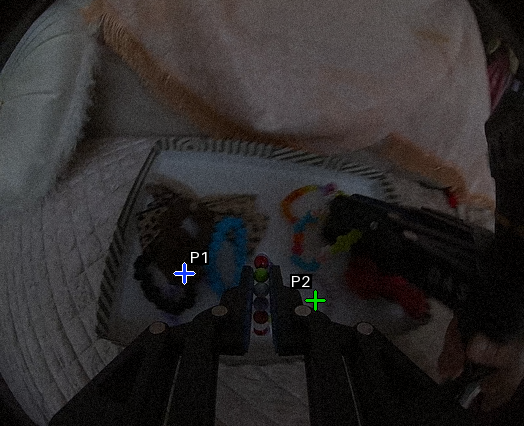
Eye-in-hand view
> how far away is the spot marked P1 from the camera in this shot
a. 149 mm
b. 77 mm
a
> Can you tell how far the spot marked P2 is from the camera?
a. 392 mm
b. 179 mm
b
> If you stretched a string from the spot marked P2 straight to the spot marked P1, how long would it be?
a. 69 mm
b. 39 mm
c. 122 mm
c
